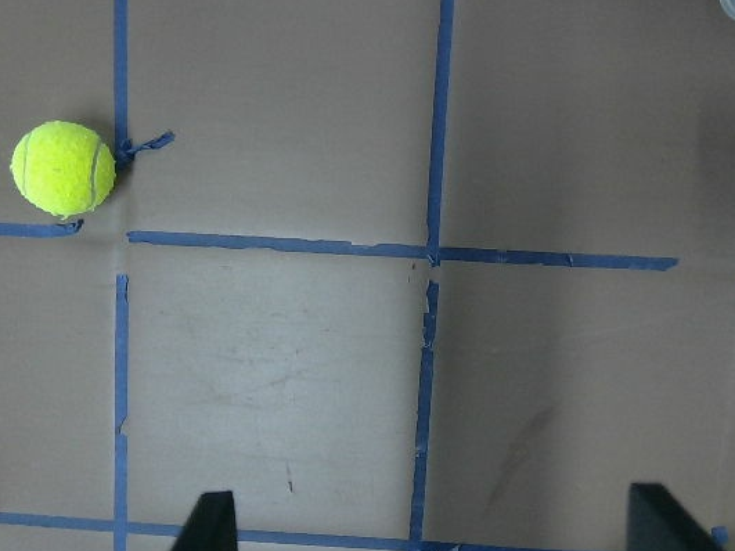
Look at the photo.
Camera distance of point 307,194? (Unit: cm) Format: JSON

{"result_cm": 48.6}

Depth reading at point 284,193? (Unit: cm) Format: JSON

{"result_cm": 48.7}

Estimate the camera's range to point 94,80. (Unit: cm) Format: JSON

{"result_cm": 48.2}

What's the z-distance of point 22,269 from the camera? (Unit: cm) Format: JSON

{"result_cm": 50.4}

how far between point 132,126 and point 341,42
(Unit: cm) Format: JSON

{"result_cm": 16.9}

